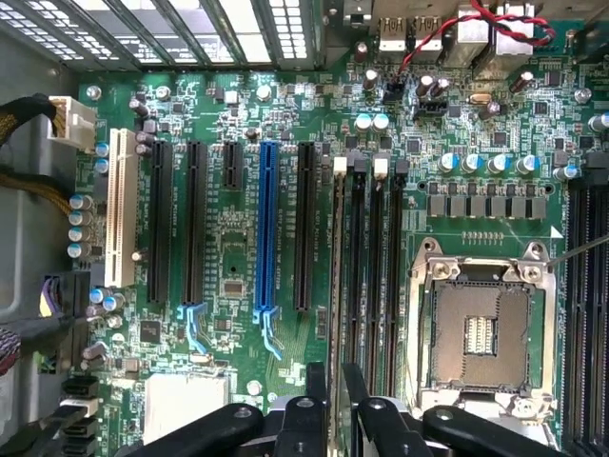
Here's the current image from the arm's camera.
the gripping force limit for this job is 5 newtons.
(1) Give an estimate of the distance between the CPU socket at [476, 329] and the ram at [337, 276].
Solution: 8.0 centimetres
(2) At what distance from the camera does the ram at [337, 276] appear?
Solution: 20.4 centimetres
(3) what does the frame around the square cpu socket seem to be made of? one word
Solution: metal
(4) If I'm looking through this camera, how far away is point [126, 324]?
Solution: 21.6 centimetres
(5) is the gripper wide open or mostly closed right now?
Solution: it's mostly closed, with only a narrow gap between the fingers.
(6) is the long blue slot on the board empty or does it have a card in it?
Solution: it's empty
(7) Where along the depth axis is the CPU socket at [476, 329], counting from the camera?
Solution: 20.1 centimetres
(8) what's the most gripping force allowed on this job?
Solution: the gripping force is limited to 5 newtons.
